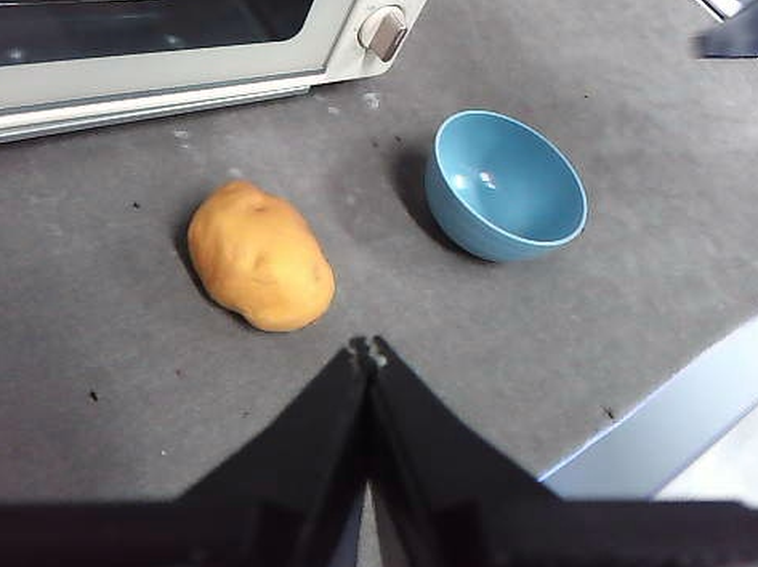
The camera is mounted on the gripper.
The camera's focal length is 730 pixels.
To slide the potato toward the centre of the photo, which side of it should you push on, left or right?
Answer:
left
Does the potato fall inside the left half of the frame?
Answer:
yes
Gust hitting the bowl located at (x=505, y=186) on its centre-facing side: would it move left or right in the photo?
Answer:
right
